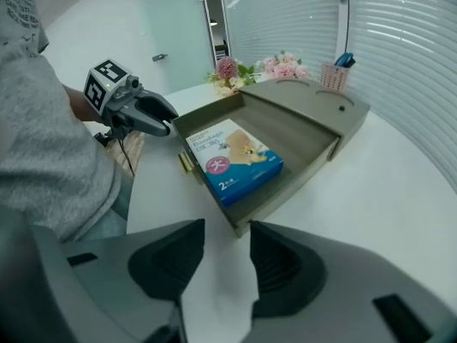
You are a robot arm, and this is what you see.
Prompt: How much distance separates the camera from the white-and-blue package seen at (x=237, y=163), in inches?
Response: The camera is 5.7 inches from the white-and-blue package seen at (x=237, y=163).

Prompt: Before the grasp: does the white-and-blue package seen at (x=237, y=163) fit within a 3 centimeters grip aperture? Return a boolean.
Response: False

